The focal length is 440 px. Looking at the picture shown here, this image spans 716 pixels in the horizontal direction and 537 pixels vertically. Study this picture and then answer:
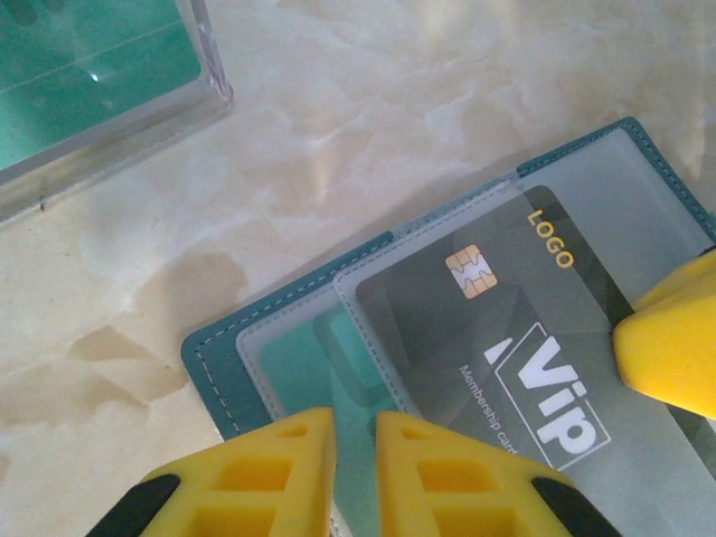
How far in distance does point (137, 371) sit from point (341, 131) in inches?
3.19

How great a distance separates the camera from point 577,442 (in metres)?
0.107

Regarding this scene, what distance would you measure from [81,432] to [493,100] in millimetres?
144

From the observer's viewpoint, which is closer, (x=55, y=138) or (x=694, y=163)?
(x=55, y=138)

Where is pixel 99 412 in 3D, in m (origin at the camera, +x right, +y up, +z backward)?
(-0.054, -0.030, -0.093)

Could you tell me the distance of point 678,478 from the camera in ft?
0.344

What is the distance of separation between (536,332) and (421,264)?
1.30 inches

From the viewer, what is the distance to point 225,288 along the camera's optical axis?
4.16 inches

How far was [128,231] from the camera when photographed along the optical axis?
10.4cm

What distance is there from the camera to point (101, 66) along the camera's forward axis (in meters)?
0.093

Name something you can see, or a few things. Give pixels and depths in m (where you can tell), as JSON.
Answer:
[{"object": "teal-green flat card", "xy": [324, 358], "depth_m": 0.101}, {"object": "black plastic membership card", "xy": [503, 336], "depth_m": 0.107}, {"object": "clear acrylic box", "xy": [112, 129]}, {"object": "slate-teal fabric-like card holder", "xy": [210, 369], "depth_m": 0.099}, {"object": "beige marbled tabletop", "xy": [392, 101], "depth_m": 0.131}]

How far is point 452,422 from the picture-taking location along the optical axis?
0.333 feet

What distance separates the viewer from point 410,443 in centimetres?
7.4

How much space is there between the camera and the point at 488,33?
148 mm

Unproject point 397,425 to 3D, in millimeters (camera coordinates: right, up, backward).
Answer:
(9, -29, -82)

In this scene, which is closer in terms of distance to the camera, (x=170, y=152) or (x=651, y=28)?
(x=170, y=152)

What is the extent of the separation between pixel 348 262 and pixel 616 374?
0.073 meters

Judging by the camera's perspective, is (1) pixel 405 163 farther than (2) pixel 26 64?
Yes
